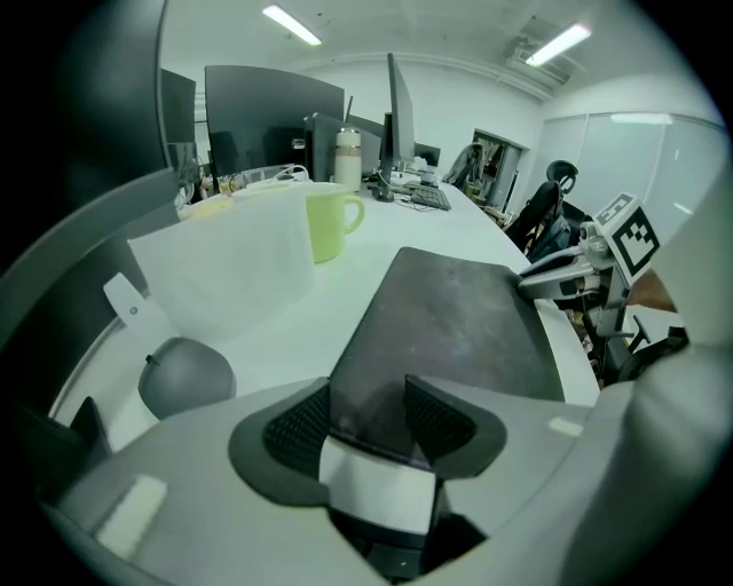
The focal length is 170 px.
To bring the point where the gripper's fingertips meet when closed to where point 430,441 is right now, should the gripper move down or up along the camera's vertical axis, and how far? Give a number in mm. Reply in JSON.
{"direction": "down", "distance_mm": 20}

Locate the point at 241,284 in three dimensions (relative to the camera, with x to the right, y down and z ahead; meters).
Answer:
(-0.095, -0.006, 0.115)

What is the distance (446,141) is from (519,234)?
296.9 cm

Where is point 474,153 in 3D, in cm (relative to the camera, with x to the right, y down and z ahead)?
(92.3, -117.2, 107.7)

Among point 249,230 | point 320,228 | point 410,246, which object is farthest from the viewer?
point 410,246

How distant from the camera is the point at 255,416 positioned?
48 mm

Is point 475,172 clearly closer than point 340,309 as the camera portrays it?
No

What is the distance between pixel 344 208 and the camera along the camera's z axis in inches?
8.11

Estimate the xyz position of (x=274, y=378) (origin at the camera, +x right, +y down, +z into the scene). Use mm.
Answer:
(-65, 61, 107)

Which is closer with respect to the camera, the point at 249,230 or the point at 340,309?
the point at 249,230

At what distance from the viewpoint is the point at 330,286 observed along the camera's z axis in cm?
18.5

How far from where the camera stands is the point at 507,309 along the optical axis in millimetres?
171

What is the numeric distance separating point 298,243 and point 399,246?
6.77 inches

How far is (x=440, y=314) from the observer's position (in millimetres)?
161

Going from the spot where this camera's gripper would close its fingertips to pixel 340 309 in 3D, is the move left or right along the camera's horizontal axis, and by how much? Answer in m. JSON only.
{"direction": "left", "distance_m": 0.031}

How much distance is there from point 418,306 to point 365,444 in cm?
12.6

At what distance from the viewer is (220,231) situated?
8.6cm

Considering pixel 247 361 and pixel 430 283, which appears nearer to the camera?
pixel 247 361

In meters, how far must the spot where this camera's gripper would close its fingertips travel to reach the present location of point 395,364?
0.018

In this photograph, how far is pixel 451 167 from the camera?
1.209 meters

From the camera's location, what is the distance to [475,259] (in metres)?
0.267

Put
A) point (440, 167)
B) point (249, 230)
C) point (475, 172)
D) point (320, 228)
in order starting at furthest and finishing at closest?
point (440, 167) → point (475, 172) → point (320, 228) → point (249, 230)

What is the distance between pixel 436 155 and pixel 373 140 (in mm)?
2571

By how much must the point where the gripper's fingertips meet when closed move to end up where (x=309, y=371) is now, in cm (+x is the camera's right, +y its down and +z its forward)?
(-4.8, 0.4, 0.4)

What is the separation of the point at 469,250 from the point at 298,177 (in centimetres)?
94.8

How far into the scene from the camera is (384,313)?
0.158 meters

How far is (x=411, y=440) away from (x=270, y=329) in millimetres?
135
